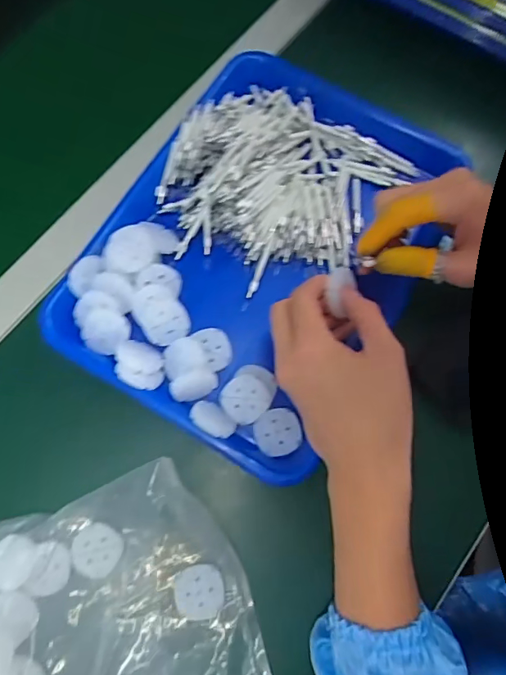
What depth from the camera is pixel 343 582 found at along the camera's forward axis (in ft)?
1.012

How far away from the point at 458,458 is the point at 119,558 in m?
0.282

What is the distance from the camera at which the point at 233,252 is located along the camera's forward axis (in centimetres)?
41.1

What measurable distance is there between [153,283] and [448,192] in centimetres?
23.0

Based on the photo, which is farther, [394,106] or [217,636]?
[394,106]

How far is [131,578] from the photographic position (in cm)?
35.9

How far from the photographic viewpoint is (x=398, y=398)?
30.7 centimetres

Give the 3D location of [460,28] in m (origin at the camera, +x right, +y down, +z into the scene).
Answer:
(0.192, -0.286, 0.445)

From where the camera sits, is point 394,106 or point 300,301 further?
point 394,106

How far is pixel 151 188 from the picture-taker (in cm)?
42.6

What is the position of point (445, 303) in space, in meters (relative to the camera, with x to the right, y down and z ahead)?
(0.161, -0.028, 0.402)

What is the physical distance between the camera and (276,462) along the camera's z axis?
1.204ft

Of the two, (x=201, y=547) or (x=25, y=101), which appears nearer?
(x=201, y=547)

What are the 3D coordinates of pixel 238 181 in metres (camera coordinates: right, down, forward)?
(-0.012, -0.133, 0.410)

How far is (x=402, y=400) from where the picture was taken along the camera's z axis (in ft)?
1.007

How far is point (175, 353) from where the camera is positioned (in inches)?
14.84

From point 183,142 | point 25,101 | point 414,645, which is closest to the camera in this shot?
point 414,645

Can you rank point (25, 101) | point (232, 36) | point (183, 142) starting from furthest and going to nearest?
point (232, 36)
point (25, 101)
point (183, 142)

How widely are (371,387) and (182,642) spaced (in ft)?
0.761

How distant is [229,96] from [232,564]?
391 mm

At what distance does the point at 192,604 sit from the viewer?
34.7cm

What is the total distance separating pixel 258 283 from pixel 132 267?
10.4 cm

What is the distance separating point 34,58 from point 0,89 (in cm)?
6.8
